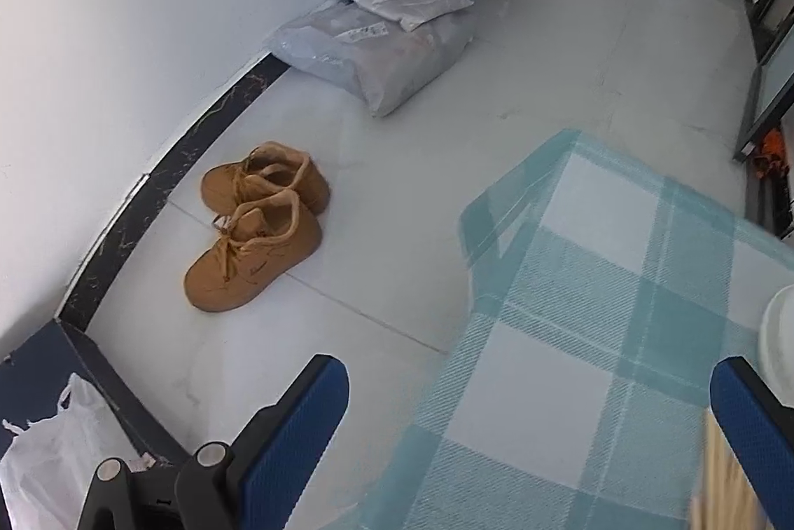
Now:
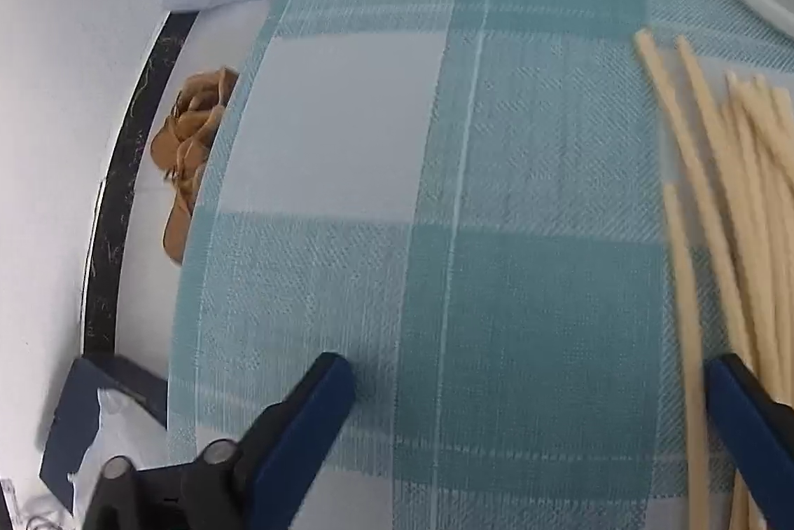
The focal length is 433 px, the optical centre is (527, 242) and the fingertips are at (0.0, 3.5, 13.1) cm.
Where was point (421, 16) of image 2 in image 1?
[599, 354]
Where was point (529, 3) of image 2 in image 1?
[661, 367]
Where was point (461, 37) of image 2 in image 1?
[620, 381]
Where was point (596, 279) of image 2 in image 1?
out of view
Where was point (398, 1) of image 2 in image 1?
[587, 334]
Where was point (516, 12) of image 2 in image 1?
[652, 371]
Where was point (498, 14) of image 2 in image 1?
[643, 370]
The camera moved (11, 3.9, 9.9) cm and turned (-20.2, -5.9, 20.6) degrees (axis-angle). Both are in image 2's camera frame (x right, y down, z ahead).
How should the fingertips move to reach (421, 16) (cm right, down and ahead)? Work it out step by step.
In image 1: (599, 354)
Lens distortion: too large to triangulate
Estimated depth ~ 13.9 cm
Right of the camera ~ -3.9 cm
Down from the camera ~ -8.2 cm
Offset = (right, down, depth) - fingertips = (-3.9, -8.2, 13.9) - (0.0, 3.5, 13.1) = (-3.9, -11.7, 0.8) cm
Is that point where the fingertips would close? no
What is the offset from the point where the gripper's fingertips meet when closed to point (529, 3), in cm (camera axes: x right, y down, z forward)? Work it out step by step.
In image 1: (661, 367)
Lens distortion: too large to triangulate
Estimated depth ~ 14.0 cm
Right of the camera ~ 0.1 cm
Down from the camera ~ -8.7 cm
Offset = (right, down, depth) - fingertips = (0.1, -8.7, 14.0) - (0.0, 3.5, 13.1) = (0.1, -12.2, 0.9) cm
Is that point where the fingertips would close? no
